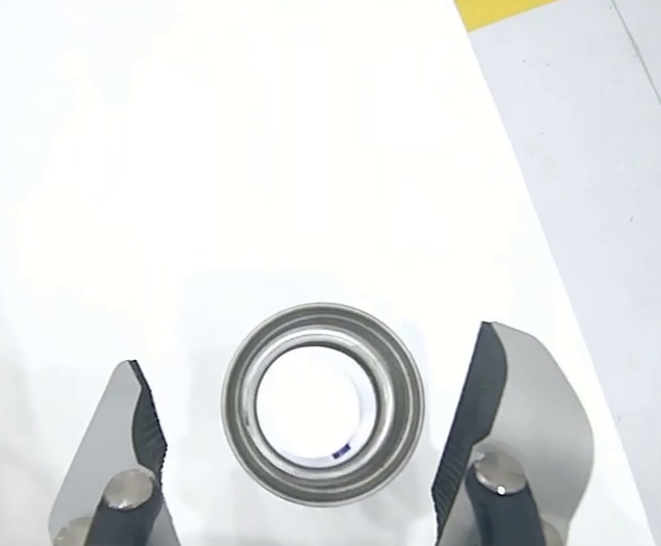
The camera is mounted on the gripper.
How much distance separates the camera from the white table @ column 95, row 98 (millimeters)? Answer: 228mm
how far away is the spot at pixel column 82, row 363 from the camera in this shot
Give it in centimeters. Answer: 20.9cm
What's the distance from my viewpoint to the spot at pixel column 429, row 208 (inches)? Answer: 8.2in
